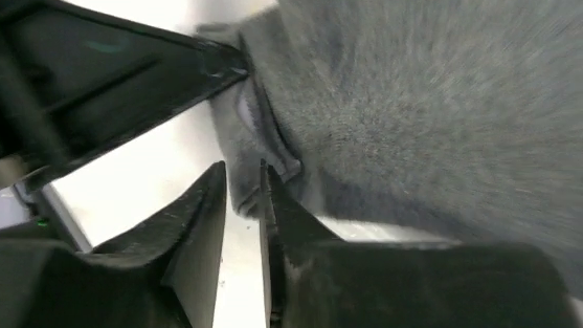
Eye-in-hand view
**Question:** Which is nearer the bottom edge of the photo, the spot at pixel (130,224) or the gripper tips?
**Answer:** the spot at pixel (130,224)

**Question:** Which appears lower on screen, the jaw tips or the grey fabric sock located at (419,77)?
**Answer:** the jaw tips

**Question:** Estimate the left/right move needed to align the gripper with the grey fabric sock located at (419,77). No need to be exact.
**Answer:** right by 6cm

